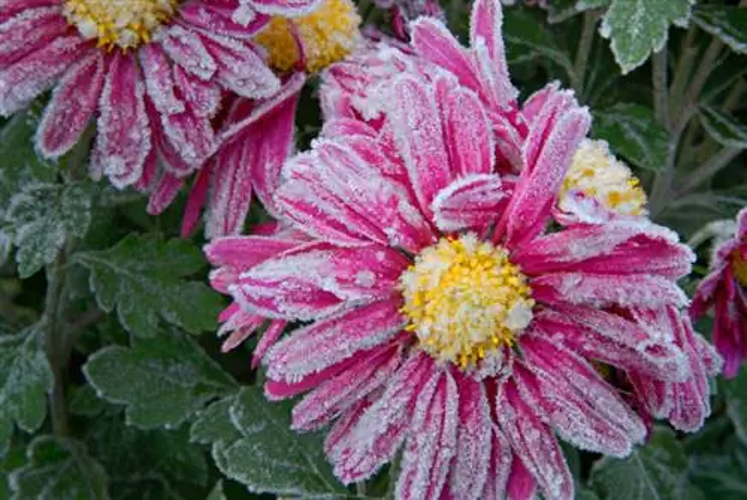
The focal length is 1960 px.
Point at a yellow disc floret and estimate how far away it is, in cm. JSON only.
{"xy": [465, 300], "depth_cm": 27.2}
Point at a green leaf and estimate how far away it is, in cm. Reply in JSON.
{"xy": [153, 284], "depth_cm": 35.0}
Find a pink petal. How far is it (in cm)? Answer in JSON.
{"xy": [320, 281], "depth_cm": 26.7}
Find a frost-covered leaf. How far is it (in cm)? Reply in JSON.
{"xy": [157, 379], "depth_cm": 36.2}
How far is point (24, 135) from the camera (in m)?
0.339
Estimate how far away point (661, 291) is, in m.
0.262
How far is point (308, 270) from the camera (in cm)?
26.9
